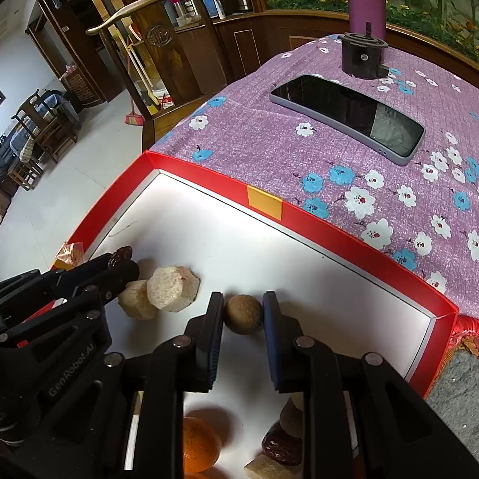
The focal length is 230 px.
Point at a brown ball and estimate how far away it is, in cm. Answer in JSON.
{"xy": [244, 313], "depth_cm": 10.6}
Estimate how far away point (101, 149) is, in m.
1.753
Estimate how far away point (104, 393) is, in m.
0.045
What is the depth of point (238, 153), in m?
0.191
